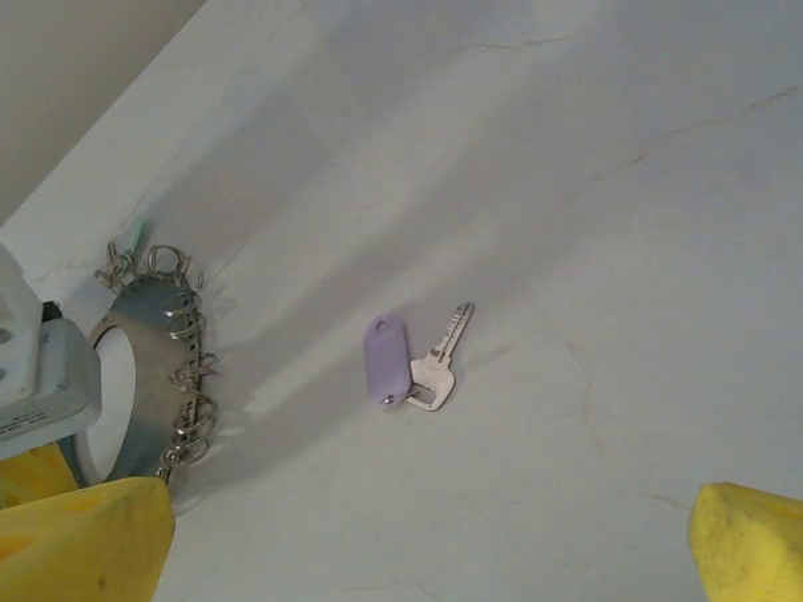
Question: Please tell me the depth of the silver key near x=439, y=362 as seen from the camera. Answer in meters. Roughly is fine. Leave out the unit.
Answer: 0.23

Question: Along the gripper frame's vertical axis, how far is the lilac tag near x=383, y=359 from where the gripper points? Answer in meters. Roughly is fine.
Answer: 0.05 down

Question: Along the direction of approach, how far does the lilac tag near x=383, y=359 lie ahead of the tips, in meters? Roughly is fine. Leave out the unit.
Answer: 0.14

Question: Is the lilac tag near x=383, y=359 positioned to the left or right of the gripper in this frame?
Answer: left

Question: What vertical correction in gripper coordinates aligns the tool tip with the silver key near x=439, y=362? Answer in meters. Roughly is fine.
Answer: 0.05 down

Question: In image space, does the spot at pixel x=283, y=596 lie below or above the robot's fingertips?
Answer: below

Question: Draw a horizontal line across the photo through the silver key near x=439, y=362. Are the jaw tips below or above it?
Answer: below

